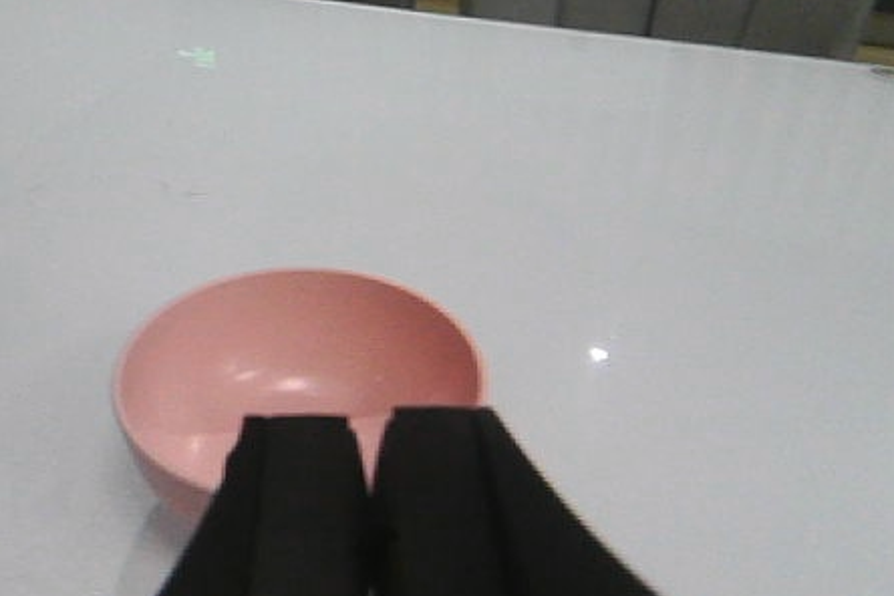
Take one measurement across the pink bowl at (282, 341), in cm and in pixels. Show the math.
True size ≈ 14.0 cm
Opposite edges: (120, 416), (468, 340)
Size in the image = √((468 − 120)² + (416 − 340)²) = 356 px
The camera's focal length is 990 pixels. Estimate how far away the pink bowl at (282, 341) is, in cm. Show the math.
Distance = focal length × true size / size in the image = 990 × 14.0 / 356 = 38.9 cm
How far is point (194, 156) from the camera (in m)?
0.642
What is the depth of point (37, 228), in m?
0.553
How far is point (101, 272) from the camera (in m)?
0.518
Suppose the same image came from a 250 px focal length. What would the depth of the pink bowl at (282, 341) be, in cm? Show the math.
Distance = focal length × true size / size in the image = 250 × 14.0 / 356 = 9.8 cm
